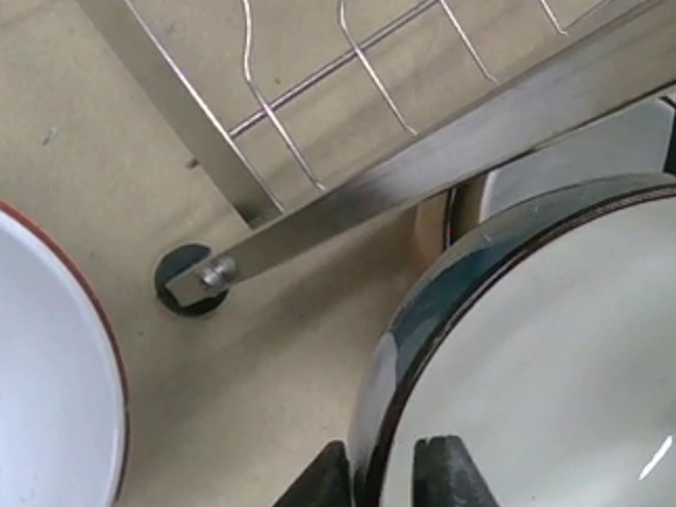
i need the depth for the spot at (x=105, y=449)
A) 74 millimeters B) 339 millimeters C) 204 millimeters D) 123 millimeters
C) 204 millimeters
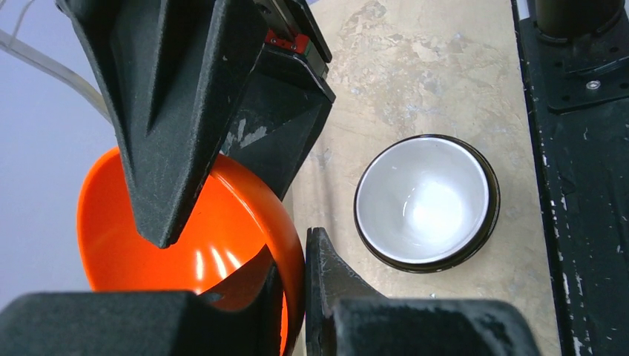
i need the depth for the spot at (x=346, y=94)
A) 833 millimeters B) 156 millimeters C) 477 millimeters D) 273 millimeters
C) 477 millimeters
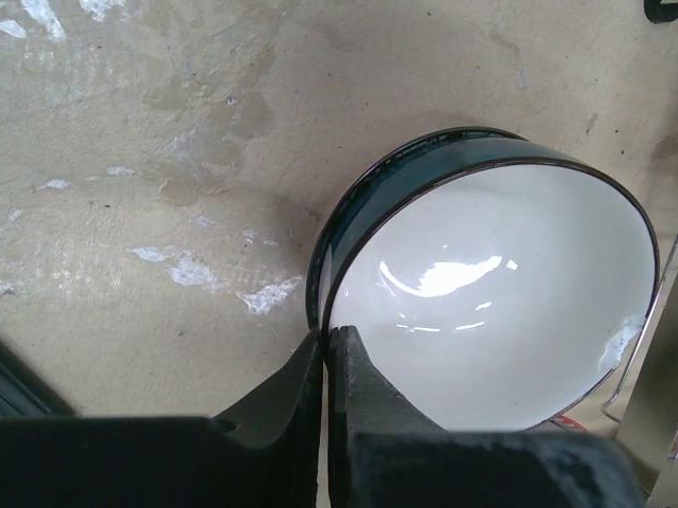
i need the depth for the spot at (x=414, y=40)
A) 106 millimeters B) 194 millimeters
B) 194 millimeters
